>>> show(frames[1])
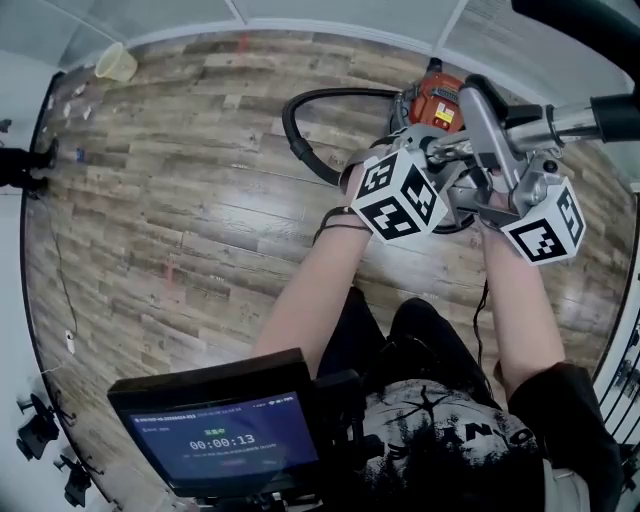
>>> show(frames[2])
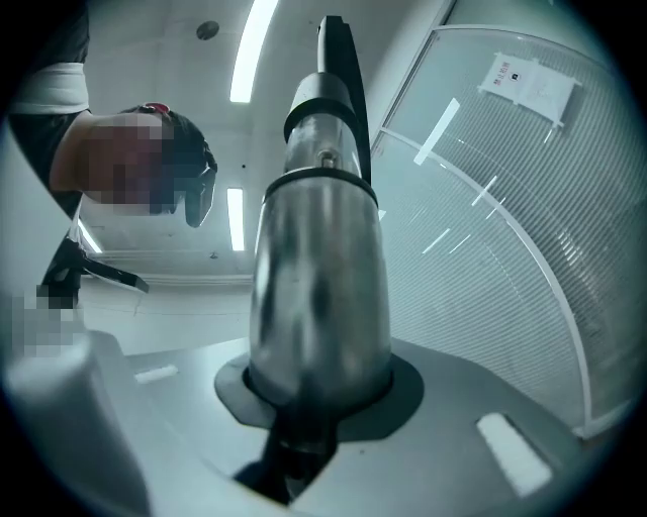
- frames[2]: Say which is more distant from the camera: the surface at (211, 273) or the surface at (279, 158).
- The surface at (211, 273).
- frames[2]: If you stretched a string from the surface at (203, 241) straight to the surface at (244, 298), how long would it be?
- 1.43 m.
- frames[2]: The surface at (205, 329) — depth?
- 2.27 m.
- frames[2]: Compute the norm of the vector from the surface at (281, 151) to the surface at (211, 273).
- 3.04 m.
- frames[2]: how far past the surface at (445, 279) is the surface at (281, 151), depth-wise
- 1.30 m.
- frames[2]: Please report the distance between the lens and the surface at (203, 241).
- 2.57 m.
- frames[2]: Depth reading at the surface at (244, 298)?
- 2.93 m.
